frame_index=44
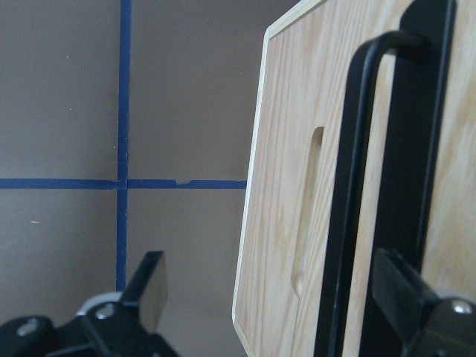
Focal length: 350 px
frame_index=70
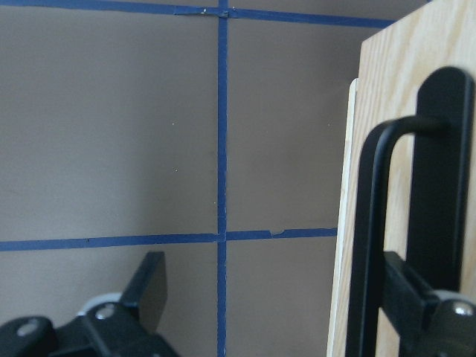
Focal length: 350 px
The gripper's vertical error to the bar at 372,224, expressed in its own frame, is 2.6 centimetres up.
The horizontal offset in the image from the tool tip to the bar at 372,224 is 3.8 centimetres to the right.
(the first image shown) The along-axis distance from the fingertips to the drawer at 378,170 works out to 2.1 centimetres.
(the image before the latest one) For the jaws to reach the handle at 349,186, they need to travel 3.1 centimetres to the right, 3.8 centimetres up and 1.1 centimetres back.
